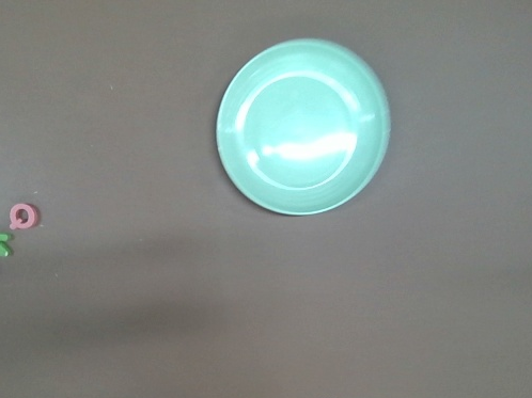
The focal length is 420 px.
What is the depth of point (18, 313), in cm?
55.2
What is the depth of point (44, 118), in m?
0.512
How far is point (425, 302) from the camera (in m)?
0.525
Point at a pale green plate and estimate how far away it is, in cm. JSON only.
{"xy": [303, 125], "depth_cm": 49.5}
